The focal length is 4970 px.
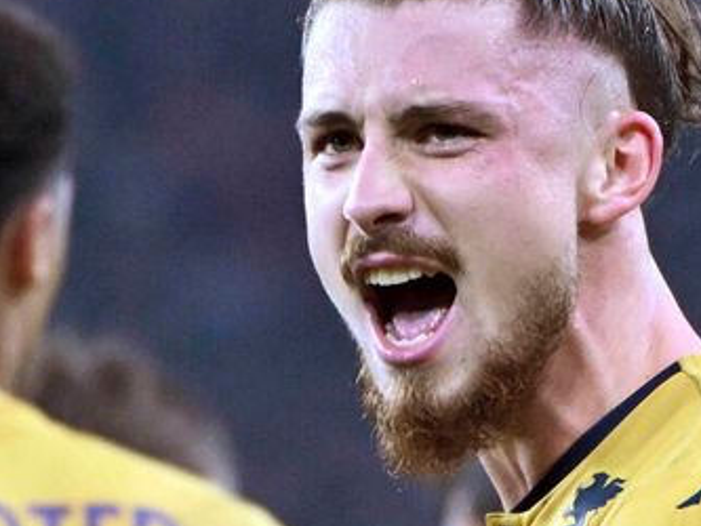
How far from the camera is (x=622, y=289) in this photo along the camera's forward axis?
16.8 ft

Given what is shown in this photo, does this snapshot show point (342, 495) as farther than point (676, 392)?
Yes

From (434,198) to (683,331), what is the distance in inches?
16.5

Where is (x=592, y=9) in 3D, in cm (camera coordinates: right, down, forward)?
(25, -26, 507)

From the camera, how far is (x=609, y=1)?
511cm

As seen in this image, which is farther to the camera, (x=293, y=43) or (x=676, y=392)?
(x=293, y=43)

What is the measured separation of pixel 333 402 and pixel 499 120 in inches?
582

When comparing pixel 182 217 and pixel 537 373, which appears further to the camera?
pixel 182 217

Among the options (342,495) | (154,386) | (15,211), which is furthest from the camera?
(342,495)

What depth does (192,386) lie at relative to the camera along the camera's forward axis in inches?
757

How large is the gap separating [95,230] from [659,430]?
14846 millimetres

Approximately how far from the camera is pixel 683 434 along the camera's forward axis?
4.73 m

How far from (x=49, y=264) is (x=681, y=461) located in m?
2.36

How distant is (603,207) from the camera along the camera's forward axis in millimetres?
5022

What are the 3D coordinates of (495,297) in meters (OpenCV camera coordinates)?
(0.14, 0.03, 4.93)

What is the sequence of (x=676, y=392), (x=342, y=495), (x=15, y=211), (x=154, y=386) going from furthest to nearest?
(x=342, y=495) > (x=154, y=386) > (x=15, y=211) > (x=676, y=392)

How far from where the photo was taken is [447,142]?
4.91 metres

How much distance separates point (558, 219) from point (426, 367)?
22 cm

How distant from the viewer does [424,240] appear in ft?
16.1

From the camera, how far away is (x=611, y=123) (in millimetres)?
5049

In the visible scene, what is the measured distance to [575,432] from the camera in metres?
5.08

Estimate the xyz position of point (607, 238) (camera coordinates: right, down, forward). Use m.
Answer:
(0.26, -0.02, 5.09)

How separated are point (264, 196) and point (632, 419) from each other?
14.8m
